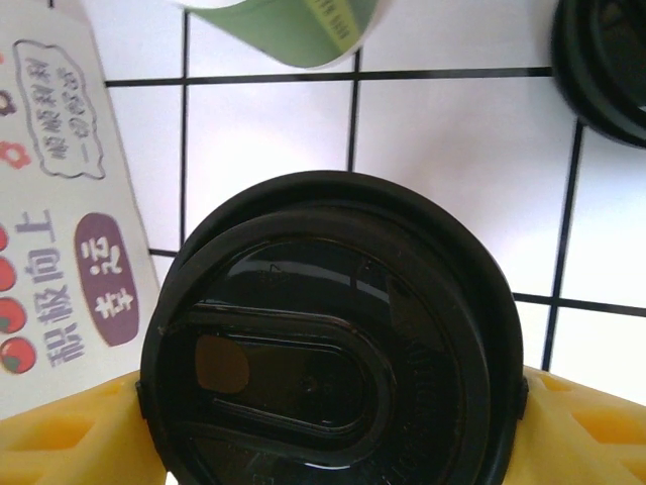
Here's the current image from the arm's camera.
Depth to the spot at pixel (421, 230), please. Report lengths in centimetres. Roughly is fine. Roughly 7 centimetres from the viewpoint.
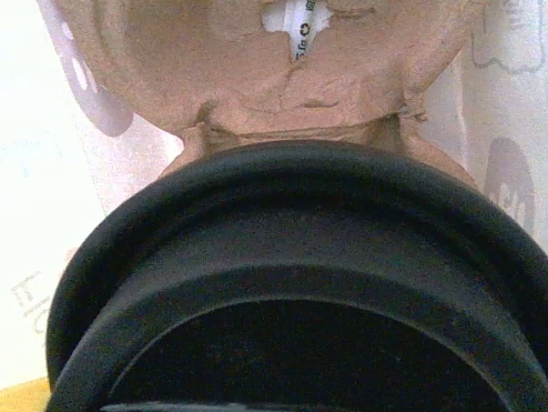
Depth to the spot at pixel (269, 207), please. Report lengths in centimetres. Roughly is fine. Roughly 7 centimetres from the viewpoint.
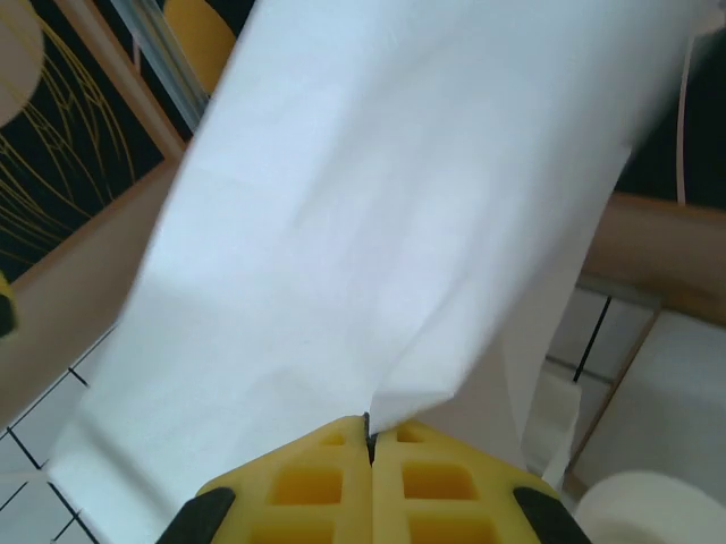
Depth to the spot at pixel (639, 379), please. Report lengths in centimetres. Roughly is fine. Roughly 40 centimetres from the viewpoint.
